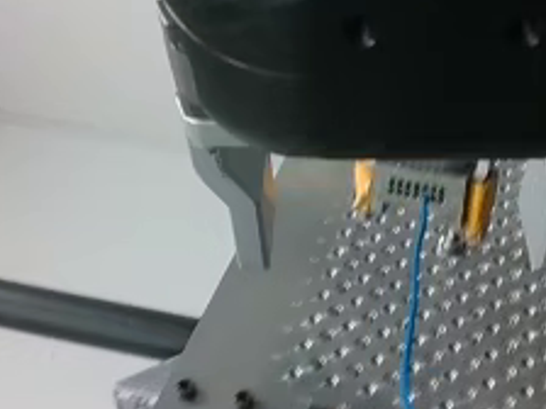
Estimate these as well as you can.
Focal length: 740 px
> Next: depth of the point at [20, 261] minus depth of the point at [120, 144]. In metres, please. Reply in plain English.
Close to -0.32 m.
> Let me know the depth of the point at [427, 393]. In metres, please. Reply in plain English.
I'd estimate 0.38 m.
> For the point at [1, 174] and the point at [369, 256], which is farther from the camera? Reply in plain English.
That would be the point at [1, 174].
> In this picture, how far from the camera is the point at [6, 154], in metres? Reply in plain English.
Roughly 1.81 m.
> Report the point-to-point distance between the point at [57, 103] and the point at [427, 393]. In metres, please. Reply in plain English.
Just about 1.61 m.
